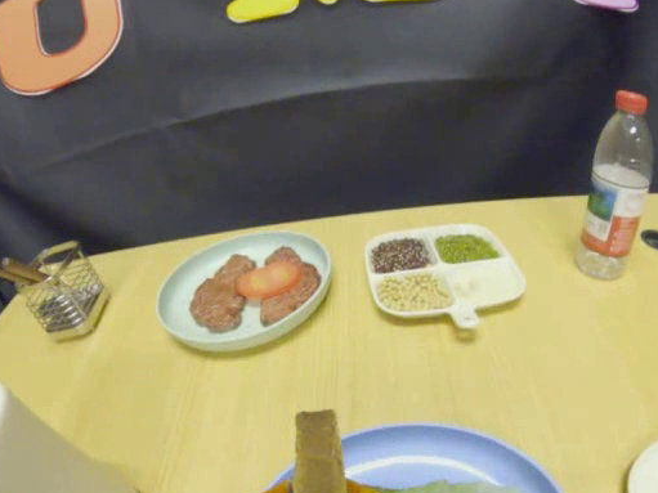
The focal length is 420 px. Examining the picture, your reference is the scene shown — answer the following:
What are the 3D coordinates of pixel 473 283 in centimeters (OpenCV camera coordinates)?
(14.8, 4.1, 40.8)

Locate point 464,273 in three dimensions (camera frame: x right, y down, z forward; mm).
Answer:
(143, 30, 425)

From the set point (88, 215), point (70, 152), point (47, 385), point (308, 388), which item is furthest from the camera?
point (88, 215)

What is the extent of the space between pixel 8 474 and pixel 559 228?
2.072ft

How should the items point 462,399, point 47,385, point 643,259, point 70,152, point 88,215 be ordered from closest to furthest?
point 462,399, point 47,385, point 643,259, point 70,152, point 88,215

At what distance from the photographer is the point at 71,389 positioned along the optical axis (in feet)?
1.171

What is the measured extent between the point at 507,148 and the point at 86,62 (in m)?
0.758

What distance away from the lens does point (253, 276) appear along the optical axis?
45.5 centimetres

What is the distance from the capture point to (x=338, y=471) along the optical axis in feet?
0.384

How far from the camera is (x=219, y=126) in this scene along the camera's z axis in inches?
25.61

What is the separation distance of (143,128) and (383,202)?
17.53 inches

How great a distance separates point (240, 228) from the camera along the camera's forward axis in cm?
74.1

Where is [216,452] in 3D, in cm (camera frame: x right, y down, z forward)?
(-8.9, 18.1, 27.7)

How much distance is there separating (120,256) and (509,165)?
0.694 metres

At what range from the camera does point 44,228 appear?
2.267 feet

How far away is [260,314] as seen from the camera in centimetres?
41.2

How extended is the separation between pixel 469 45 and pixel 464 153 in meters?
0.225

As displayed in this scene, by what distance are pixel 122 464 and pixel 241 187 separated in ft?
1.775

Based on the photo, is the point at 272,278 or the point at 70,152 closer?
the point at 272,278

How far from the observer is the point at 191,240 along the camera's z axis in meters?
0.628

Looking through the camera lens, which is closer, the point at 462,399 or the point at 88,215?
the point at 462,399

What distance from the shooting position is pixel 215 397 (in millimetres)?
333
